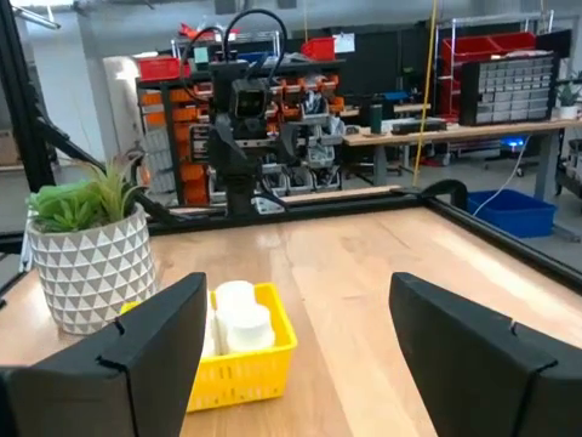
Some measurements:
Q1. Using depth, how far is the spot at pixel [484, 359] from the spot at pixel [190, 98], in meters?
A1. Close to 2.688 m.

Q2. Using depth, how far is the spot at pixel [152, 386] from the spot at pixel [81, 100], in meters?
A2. Close to 5.585 m.

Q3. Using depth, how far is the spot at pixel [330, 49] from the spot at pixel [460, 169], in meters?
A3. Close to 2.355 m.

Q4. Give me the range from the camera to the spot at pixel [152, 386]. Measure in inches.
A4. 2.6 in.

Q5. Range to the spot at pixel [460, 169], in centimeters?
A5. It's 408.6 cm away.

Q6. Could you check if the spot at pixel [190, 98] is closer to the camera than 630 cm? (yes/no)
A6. Yes

